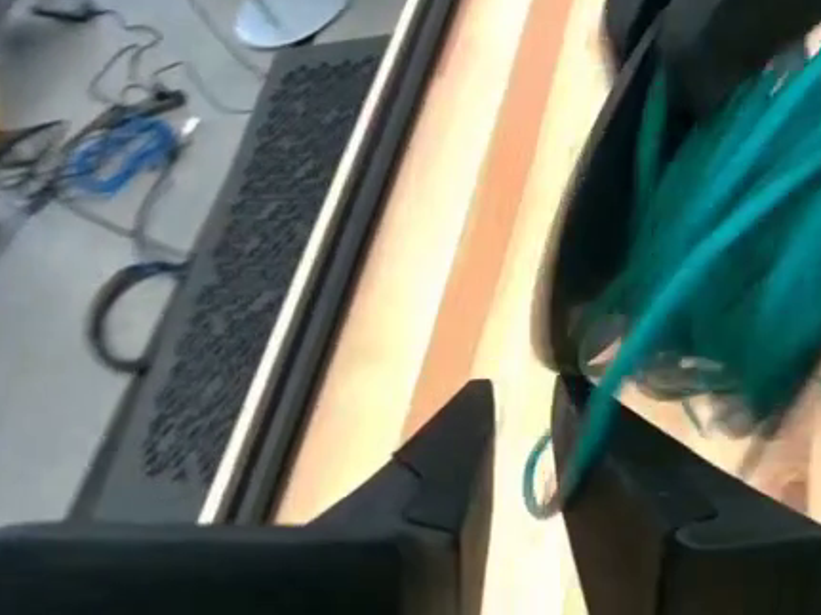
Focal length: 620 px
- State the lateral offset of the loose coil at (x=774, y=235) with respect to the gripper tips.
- right 0.030 metres
